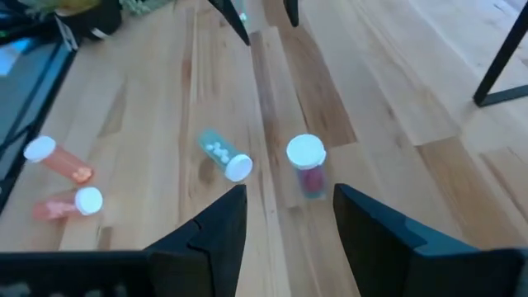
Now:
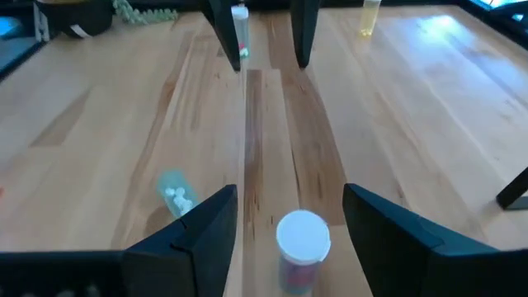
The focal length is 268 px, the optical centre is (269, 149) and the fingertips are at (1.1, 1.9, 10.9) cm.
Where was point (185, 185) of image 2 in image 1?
[219, 139]
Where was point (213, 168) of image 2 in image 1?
[237, 122]
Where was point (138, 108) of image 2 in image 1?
[167, 88]
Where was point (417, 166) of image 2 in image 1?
[405, 86]
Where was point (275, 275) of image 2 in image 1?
[296, 188]
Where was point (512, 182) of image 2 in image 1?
[483, 81]
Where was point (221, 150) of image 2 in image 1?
[241, 107]
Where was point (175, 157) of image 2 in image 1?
[206, 120]
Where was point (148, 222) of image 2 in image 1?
[199, 170]
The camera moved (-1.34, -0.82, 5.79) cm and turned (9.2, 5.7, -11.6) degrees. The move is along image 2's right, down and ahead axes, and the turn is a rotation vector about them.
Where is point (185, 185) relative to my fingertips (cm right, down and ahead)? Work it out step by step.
Match in image 1: (219, 139)
Lens distortion: small
Corrected for the turn = (219, 139) rotated by (-9.2, -5.7, 11.6) degrees = (189, 169)
Shift in y = 169 − 185 = -16 px
Pixels from centre = 169 − 149 = 20 px
Depth = (focal length × move down − pixels from centre × move ahead) / shift = (268 × (-0.82) − 20 × 5.79) / (-16) = (-219.76 − 115.8) / (-16) = -335.56 / (-16) = 21.0 cm
Right of the camera = (x − centre x) × depth / focal length = (185 − 269) × 21.0 / 268 = -6.6 cm
Down from the camera = (y − centre y) × depth / focal length = (185 − 149) × 21.0 / 268 = 2.8 cm
Offset = (right, down, depth) − fingertips = (-6.6, 2.8, 21.0) − (1.1, 1.9, 10.9) = (-7.7, 0.9, 10.1) cm
Would closing now pinch that exact spot? no
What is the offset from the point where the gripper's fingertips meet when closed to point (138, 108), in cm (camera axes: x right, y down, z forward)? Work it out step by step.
Match in image 1: (167, 88)
Lens distortion: small
Corrected for the turn = (167, 88) rotated by (-9.2, -5.7, 11.6) degrees = (149, 108)
Shift in x = 149 − 138 = 11 px
Pixels from centre = 149 − 269 = -120 px
Depth = (focal length × move right − pixels from centre × move ahead) / shift = (268 × (-1.34) − (-120) × 5.79) / 11 = (-359.12 − (-694.8)) / 11 = 335.68 / 11 = 30.5 cm
Right of the camera ≈ -15.1 cm
Down from the camera ≈ -4.7 cm
Offset = (right, down, depth) − fingertips = (-15.1, -4.7, 30.5) − (1.1, 1.9, 10.9) = (-16.2, -6.6, 19.6) cm
Would closing now pinch that exact spot? no
